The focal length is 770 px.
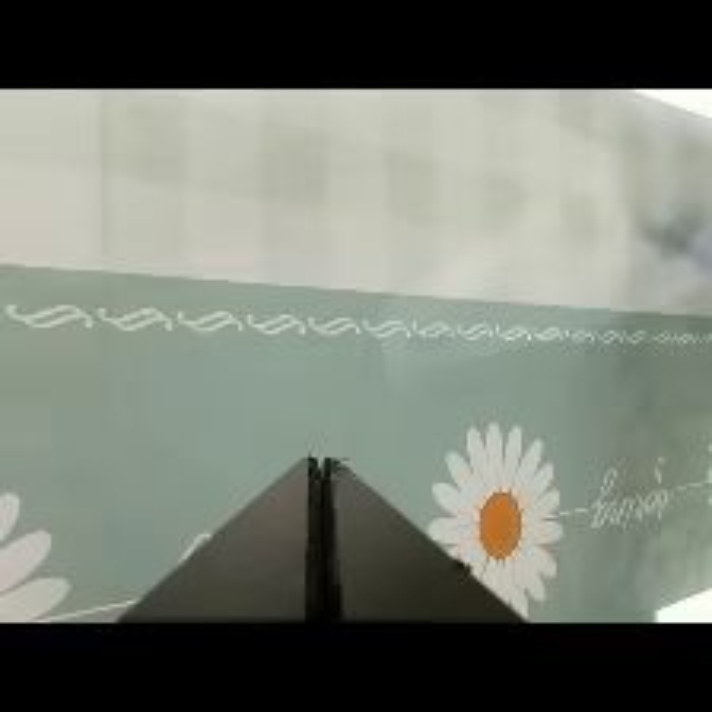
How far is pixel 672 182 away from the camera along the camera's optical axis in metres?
0.59

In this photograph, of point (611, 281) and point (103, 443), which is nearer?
point (103, 443)

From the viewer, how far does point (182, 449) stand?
322mm

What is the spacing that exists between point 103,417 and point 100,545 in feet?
0.16

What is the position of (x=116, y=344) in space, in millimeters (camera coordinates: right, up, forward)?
(-87, 9, 307)

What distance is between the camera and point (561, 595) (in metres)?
0.48

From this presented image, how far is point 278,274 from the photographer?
1.176 ft

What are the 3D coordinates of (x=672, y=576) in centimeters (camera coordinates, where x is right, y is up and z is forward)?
(25.0, -15.3, 56.0)

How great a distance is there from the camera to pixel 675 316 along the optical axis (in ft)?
1.92

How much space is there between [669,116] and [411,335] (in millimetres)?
338

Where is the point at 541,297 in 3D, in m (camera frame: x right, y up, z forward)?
(0.133, 0.045, 0.483)

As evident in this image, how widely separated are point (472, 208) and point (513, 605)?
0.772ft

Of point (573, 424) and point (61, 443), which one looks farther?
point (573, 424)

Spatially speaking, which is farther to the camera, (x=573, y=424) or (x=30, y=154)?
(x=573, y=424)

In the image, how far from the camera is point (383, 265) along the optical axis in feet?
1.31

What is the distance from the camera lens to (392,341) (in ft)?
1.32

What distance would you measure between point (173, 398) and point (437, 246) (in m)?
0.18

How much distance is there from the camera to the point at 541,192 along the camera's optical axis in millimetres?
488

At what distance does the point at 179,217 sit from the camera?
328mm

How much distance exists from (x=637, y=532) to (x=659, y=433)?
77 mm
